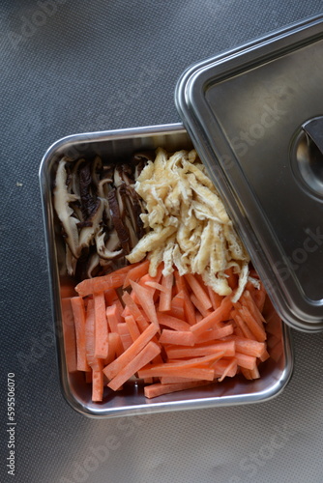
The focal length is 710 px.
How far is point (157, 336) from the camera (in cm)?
50.3
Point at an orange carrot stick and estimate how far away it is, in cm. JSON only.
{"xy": [178, 372], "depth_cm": 49.5}
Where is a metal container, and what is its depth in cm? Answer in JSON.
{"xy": [135, 391], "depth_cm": 50.9}
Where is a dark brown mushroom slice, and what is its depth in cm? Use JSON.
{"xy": [66, 209], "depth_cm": 48.9}
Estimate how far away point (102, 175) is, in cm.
51.3
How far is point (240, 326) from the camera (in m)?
0.498
